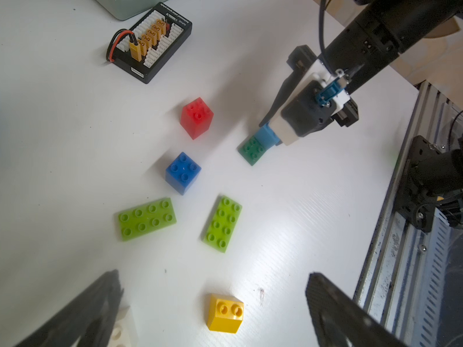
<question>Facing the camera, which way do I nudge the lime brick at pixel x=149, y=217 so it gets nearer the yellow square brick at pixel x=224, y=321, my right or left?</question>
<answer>Left</answer>
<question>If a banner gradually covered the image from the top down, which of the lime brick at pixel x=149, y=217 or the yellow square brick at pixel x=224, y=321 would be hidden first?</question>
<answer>The lime brick</answer>
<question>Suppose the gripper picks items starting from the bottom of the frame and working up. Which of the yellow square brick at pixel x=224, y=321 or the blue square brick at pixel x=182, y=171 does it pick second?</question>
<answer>The blue square brick</answer>
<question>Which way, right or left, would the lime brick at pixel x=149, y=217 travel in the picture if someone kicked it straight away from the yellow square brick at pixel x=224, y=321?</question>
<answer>Left</answer>
